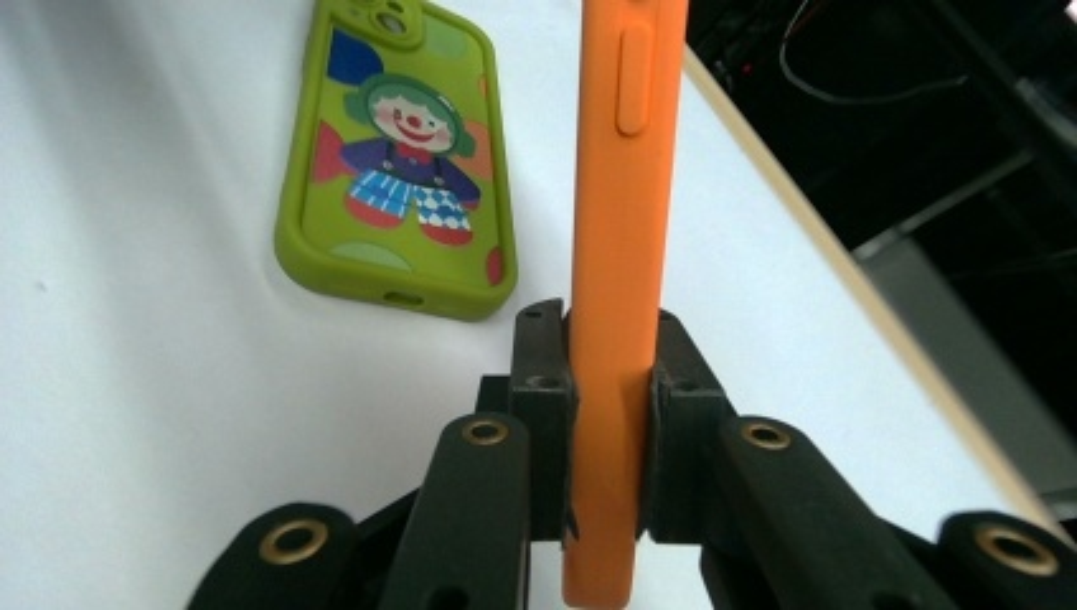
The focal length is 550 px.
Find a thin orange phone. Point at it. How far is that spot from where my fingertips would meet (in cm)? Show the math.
Where the fingertips would meet: at (581, 337), depth ~ 11.2 cm
Thin orange phone: at (615, 255), depth ~ 7.5 cm
Ahead = object depth - fingertip depth = 7.5 - 11.2 = -3.7 cm
Right of the fingertips ~ 0.2 cm
Down from the fingertips ~ -1.3 cm
Straight-line distance = sqrt(ahead**2 + right**2 + down**2) = sqrt((-3.7)**2 + 0.2**2 + (-1.3)**2) = 3.9 cm
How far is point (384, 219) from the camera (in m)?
0.171
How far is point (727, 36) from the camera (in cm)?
150.5
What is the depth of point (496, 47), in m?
0.276
